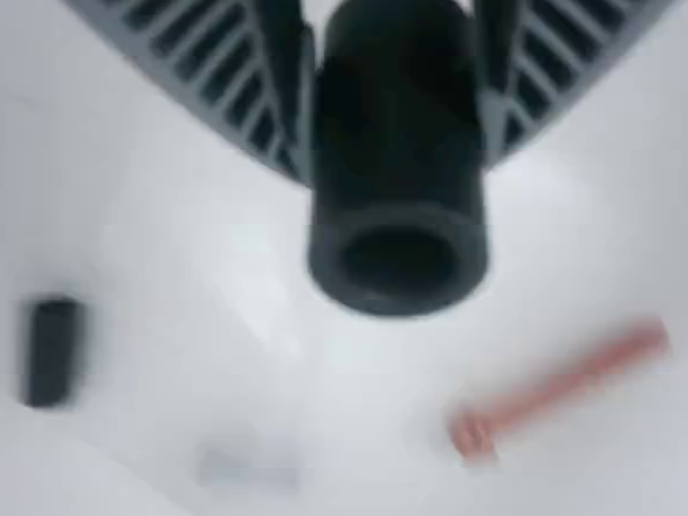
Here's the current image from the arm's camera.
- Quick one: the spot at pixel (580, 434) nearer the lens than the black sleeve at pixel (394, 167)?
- no
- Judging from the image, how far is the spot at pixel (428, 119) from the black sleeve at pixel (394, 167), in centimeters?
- My estimate is 1.5 cm.
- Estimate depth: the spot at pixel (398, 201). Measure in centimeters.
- Roughly 10.4 cm.
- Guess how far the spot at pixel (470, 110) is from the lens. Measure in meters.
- The spot at pixel (470, 110) sits about 0.120 m away.
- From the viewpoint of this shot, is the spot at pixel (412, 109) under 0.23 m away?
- yes
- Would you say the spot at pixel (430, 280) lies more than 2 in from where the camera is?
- yes
